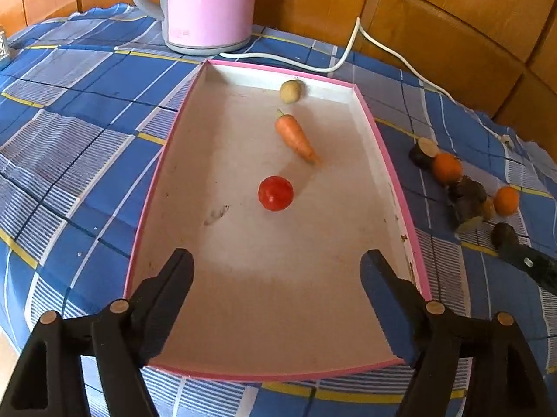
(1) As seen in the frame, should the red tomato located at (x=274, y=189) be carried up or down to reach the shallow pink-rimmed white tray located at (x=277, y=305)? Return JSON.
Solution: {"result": "down"}
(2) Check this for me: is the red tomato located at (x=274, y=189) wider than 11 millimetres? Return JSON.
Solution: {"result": true}
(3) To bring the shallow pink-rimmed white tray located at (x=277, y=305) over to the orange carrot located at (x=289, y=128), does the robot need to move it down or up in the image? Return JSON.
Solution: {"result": "up"}
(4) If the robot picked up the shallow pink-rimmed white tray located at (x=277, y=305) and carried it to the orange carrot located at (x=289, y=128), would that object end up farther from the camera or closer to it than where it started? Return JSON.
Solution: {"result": "farther"}
